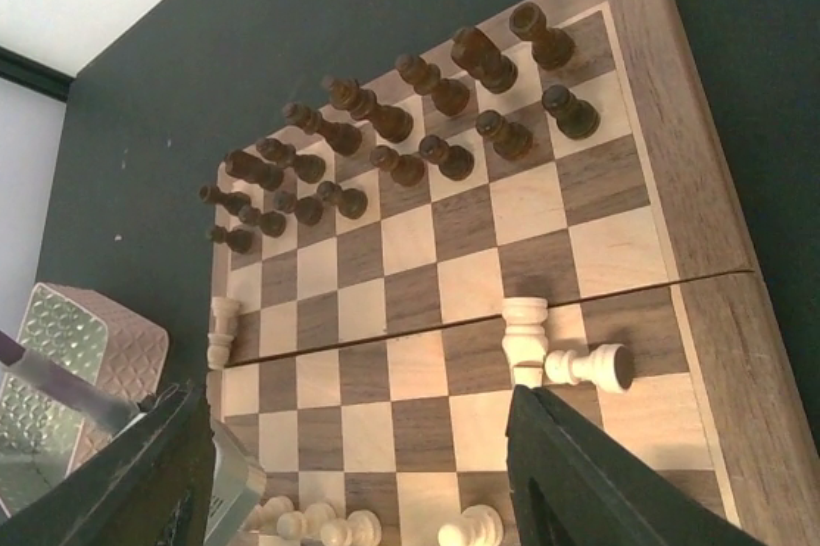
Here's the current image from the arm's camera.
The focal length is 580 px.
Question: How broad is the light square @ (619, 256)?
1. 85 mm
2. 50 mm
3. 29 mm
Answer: 3. 29 mm

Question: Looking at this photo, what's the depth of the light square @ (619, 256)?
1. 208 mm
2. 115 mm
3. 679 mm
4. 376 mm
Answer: 1. 208 mm

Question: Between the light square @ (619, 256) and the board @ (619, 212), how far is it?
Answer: 17 mm

